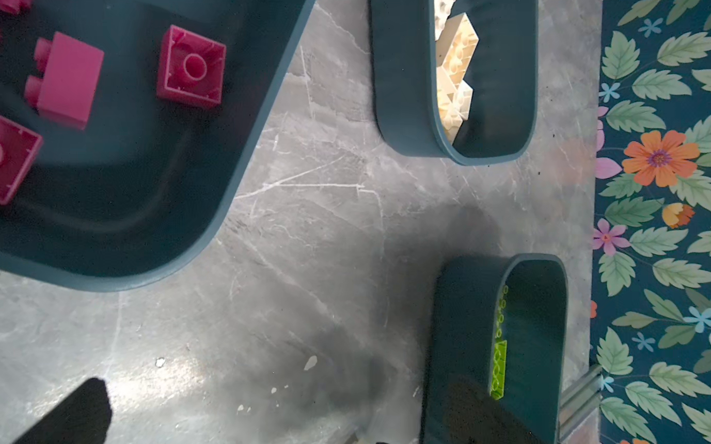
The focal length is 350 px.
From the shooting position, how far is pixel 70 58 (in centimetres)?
12.3

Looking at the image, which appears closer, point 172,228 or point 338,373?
point 172,228

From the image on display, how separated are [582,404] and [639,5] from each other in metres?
0.63

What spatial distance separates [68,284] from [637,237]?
820 mm

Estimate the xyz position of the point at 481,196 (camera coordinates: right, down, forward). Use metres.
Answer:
(0.139, -0.030, 0.440)

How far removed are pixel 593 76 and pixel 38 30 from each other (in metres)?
0.77

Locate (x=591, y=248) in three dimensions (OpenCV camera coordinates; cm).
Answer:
(39.9, 4.0, 70.9)

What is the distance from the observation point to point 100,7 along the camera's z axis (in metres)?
0.15

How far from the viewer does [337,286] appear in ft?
0.96

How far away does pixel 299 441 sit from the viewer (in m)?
0.28

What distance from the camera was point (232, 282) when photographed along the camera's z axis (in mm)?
224

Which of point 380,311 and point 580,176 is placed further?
point 580,176

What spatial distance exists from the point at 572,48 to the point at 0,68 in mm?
697

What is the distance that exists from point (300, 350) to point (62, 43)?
23.4 centimetres

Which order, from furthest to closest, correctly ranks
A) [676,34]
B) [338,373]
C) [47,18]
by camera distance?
[676,34] → [338,373] → [47,18]

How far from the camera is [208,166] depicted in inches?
6.65

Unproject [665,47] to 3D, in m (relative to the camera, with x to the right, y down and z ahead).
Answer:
(0.476, -0.263, 0.649)

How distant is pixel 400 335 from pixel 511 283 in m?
0.19

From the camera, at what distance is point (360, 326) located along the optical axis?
1.028 ft

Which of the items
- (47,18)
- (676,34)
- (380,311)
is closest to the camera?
(47,18)

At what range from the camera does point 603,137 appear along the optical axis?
711 mm

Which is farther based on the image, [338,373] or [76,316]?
[338,373]

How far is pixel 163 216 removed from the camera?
0.569ft
